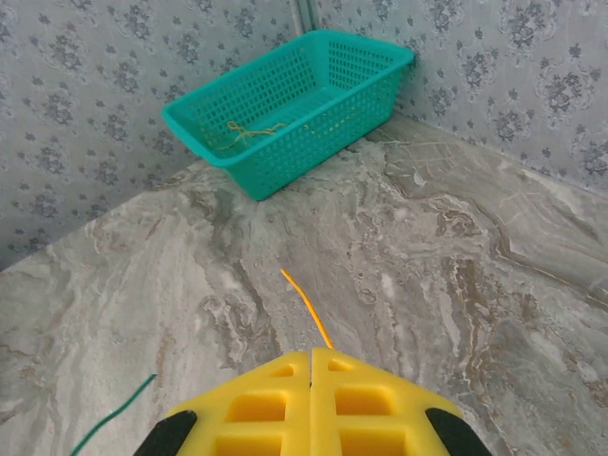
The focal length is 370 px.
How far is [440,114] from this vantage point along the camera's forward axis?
58.8 cm

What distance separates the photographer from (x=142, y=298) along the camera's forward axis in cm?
48.0

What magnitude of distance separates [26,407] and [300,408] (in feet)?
1.616

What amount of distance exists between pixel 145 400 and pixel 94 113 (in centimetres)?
47.0

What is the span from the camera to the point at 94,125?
617mm

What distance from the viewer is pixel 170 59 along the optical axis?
63.2 centimetres

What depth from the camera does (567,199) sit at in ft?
1.426

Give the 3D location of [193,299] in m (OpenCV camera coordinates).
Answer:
(-0.139, 0.089, 0.461)

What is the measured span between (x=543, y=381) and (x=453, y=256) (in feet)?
0.484

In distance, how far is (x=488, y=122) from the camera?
1.709ft

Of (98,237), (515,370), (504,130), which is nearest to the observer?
(515,370)

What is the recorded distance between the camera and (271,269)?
1.525 feet

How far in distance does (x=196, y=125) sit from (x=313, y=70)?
0.259 metres

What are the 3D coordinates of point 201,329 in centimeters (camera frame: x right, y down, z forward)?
(-11.9, 11.6, 42.8)

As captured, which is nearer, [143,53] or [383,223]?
[383,223]

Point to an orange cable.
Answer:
[306,302]

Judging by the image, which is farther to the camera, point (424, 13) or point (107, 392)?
point (424, 13)

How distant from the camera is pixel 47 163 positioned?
606 mm
